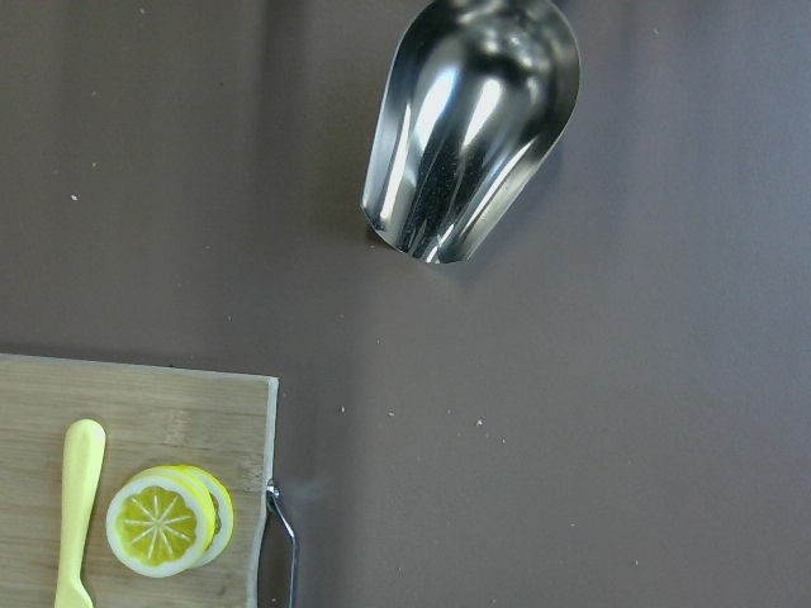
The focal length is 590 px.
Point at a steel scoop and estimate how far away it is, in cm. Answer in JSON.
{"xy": [469, 120], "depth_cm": 31.9}
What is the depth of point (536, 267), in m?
0.344
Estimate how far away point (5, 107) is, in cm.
35.7
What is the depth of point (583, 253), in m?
0.343
